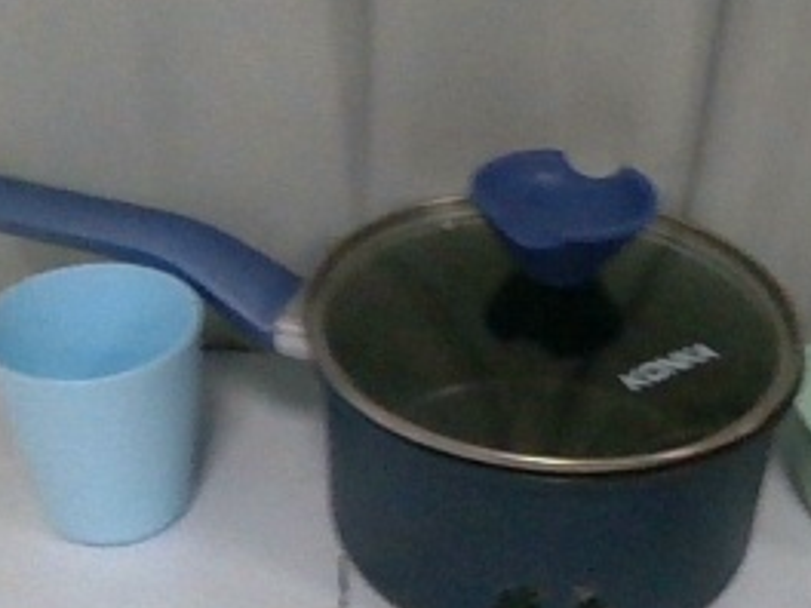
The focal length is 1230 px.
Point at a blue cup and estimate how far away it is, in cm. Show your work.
Pixel: (93, 345)
Edge pixels: (67, 269), (168, 523)
Apparent size = √((168 - 67)² + (523 - 269)²) = 273 px
True size ≈ 10.2 cm
Distance = focal length · true size / apparent size = 1230 · 10.2 / 273 = 46.0 cm
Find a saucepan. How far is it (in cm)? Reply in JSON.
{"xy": [545, 293], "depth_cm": 42.7}
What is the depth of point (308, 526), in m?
0.472
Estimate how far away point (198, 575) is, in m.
0.449
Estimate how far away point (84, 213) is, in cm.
46.7
